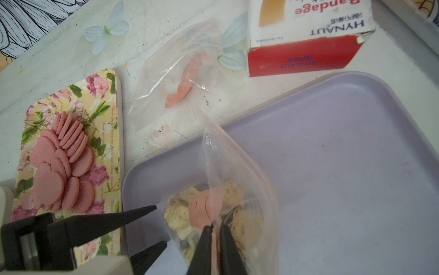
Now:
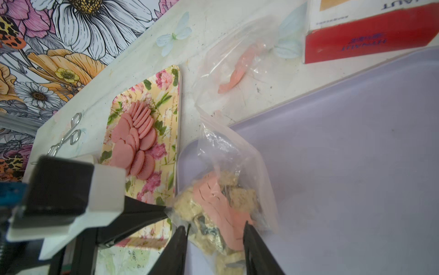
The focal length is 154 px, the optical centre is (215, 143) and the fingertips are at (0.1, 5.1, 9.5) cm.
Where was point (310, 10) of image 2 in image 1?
[250, 24]
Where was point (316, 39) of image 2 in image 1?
[257, 56]
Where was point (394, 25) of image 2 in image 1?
[320, 50]
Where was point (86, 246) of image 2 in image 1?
out of view
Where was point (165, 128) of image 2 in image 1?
[105, 146]
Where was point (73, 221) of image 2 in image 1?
out of view
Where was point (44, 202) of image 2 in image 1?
out of view
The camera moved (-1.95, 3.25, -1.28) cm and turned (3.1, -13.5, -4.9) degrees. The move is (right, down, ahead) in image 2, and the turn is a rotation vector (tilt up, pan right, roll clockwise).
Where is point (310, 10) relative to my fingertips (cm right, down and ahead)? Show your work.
Same point in image 1: (250, 24)
Lens distortion: small, but non-square pixels can throw off triangulation
Depth ≈ 17.0 cm
Right of the camera ≈ 10.5 cm
Down from the camera ≈ -13.7 cm
From the fingertips = (right, down, depth) - fingertips = (10.5, -13.7, 17.0) - (0.1, 5.1, 9.5) = (10.4, -18.8, 7.5) cm
Would the fingertips close on that exact spot? no
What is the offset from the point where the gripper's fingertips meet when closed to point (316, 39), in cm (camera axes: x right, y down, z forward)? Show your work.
Same point in image 1: (257, 56)
Lens distortion: small
Corrected for the turn = (257, 56) rotated by (-3.1, 13.5, 4.9) degrees = (305, 64)
Disparity in y = 64 - 39 = 25 px
Pixels from centre = 64 - 143 = -79 px
Depth = (focal length * move down - pixels from centre * move ahead) / disparity = (154 * 3.25 - (-79) * (-1.28)) / 25 = (500.5 - 101.12) / 25 = 399.38 / 25 = 16.0 cm
Right of the camera ≈ 10.5 cm
Down from the camera ≈ -10.1 cm
From the fingertips = (right, down, depth) - fingertips = (10.5, -10.1, 16.0) - (0.1, 5.1, 9.5) = (10.4, -15.2, 6.5) cm
Would the fingertips close on that exact spot? no
